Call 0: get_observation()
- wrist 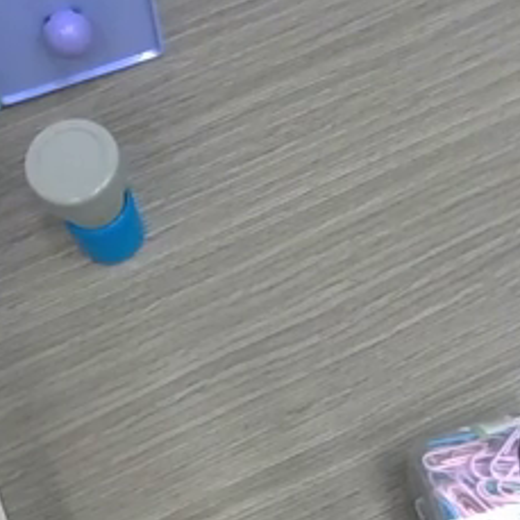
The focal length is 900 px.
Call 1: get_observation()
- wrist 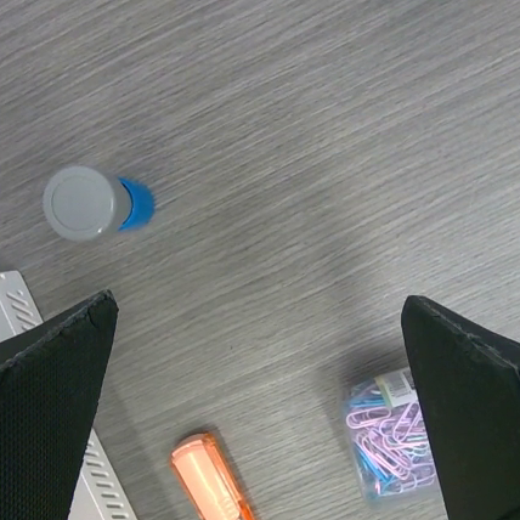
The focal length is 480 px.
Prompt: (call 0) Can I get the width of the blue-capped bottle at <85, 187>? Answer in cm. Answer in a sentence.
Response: A grasp on the blue-capped bottle at <85, 187> requires a jaw opening of about 2.8 cm.

